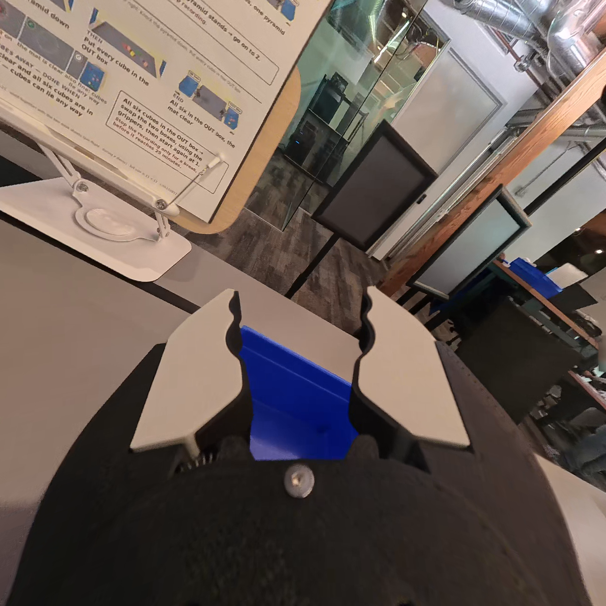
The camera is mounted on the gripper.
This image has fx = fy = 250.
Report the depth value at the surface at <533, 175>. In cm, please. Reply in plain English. From the lens, the surface at <533, 175> is about 387.7 cm away.
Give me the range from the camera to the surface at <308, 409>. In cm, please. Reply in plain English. The range from the camera to the surface at <308, 409> is 35.9 cm.
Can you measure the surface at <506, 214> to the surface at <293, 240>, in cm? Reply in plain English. Taking depth into account, the surface at <506, 214> and the surface at <293, 240> are 233.5 cm apart.
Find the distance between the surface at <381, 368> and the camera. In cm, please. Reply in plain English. Looking through the camera, the surface at <381, 368> is about 8.0 cm away.
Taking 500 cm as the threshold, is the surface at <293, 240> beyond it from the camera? no
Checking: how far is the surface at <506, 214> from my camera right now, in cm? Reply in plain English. Seen from the camera, the surface at <506, 214> lies at a depth of 65.5 cm.
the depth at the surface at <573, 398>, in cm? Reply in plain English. Along the camera's viewing axis, the surface at <573, 398> is 308.0 cm out.
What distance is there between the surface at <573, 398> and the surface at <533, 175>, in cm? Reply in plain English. The straight-line distance between the surface at <573, 398> and the surface at <533, 175> is 321.3 cm.
